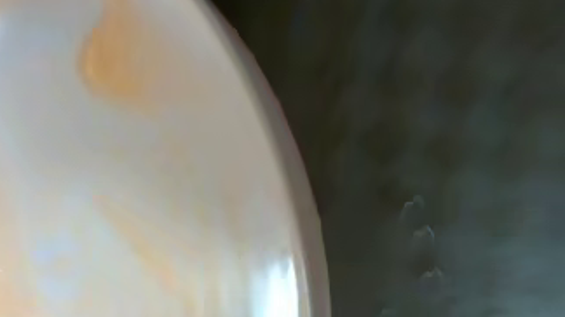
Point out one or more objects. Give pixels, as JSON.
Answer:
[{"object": "smeared plate", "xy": [56, 192]}]

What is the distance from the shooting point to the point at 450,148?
0.530 ft

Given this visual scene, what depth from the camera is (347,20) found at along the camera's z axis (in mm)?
162

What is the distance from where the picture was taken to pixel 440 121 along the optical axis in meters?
0.16

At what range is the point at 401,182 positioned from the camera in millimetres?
166

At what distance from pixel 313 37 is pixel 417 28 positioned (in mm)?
30

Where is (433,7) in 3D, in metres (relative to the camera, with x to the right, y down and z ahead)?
(0.042, -0.042, 0.156)

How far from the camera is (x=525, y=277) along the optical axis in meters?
0.16

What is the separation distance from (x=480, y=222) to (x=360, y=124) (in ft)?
0.15

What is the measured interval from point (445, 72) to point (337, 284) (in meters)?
0.07

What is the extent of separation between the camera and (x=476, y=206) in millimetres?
163

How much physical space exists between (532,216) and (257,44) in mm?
95

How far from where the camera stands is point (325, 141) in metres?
0.17

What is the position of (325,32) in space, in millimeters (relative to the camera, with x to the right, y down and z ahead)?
(13, -36, 164)

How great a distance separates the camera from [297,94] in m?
0.17
